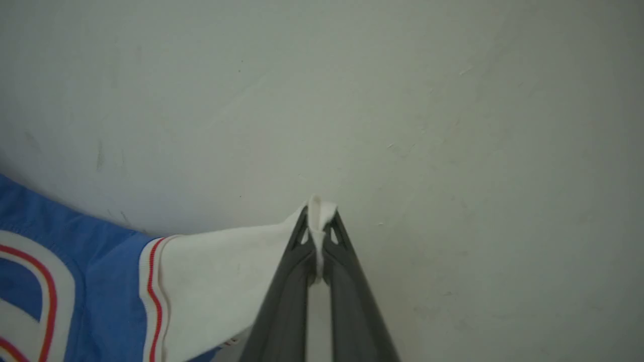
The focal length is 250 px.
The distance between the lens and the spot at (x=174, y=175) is 7.2in.
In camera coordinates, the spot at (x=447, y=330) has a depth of 8.8in.
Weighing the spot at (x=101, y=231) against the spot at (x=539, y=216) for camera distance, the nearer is the spot at (x=539, y=216).
